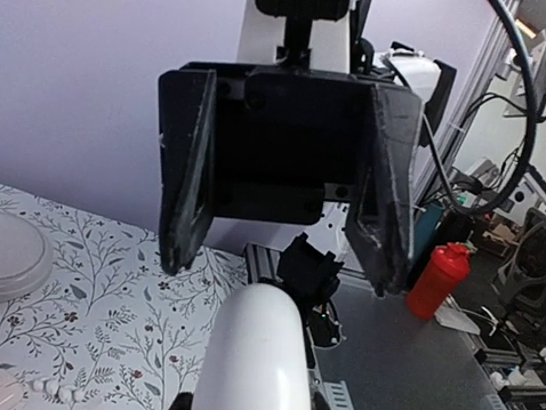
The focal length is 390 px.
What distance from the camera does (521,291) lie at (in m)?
2.212

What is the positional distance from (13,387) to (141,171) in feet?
1.496

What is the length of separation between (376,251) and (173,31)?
583 mm

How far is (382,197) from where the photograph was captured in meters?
0.117

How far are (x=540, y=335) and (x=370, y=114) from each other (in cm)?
304.0

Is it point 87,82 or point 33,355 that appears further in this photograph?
point 87,82

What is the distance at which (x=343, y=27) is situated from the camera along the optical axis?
0.202 m

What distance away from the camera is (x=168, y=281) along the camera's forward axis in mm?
579

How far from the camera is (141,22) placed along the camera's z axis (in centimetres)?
56.7

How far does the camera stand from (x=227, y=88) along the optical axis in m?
0.160

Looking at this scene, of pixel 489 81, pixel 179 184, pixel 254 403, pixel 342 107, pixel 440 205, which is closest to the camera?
pixel 254 403

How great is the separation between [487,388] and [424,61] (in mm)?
613

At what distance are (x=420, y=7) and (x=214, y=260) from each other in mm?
592

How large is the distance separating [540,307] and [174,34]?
8.808 ft

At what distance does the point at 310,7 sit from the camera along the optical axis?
13.9cm

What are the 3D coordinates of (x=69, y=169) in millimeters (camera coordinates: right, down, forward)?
(-378, -68, 655)

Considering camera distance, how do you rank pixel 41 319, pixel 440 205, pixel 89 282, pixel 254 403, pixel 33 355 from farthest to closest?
pixel 440 205 > pixel 89 282 > pixel 41 319 > pixel 33 355 > pixel 254 403

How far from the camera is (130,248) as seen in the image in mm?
615

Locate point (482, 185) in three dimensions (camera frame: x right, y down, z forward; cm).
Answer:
(45.1, -4.3, 75.8)

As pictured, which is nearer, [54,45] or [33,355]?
[33,355]

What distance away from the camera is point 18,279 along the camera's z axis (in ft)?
1.350

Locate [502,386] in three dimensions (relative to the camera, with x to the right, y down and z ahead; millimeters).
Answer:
(461, 355, 627)

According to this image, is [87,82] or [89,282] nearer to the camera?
[89,282]
